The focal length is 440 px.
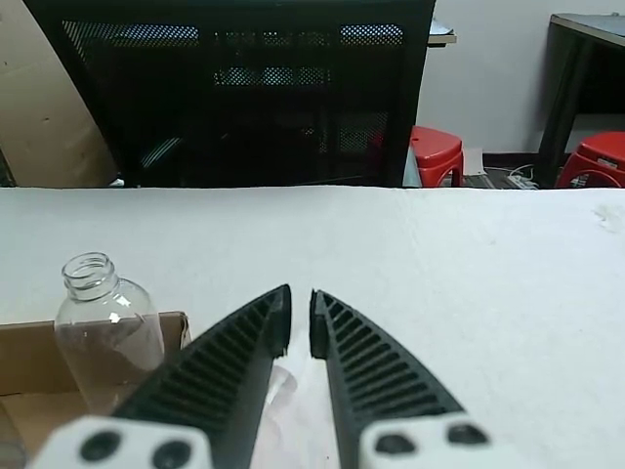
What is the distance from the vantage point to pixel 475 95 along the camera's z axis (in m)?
2.17

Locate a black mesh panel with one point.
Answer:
(235, 98)

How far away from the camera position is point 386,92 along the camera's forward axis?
559 millimetres

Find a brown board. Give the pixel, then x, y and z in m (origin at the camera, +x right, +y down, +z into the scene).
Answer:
(44,108), at (-0.776, -0.354, 1.238)

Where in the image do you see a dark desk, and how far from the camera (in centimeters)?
(586, 40), 186.2 centimeters

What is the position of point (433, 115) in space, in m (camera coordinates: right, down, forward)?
(0.569, -0.604, 2.235)

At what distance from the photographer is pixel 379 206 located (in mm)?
452

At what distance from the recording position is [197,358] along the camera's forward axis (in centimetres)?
10.1

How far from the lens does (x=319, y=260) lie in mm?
377

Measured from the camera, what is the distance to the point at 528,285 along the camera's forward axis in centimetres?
35.0

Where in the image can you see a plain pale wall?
[488, 79]

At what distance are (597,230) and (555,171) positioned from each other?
1991 millimetres

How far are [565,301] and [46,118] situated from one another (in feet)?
4.52

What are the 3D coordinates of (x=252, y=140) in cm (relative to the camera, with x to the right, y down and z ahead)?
(-9.7, -13.5, 62.6)

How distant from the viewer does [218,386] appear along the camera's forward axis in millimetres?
92

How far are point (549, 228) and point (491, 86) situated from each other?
195.9 centimetres

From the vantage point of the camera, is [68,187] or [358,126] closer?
[358,126]

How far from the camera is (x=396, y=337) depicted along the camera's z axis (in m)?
0.30

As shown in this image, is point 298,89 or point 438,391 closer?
point 438,391

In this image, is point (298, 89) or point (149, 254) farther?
point (298, 89)

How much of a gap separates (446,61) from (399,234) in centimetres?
191.8
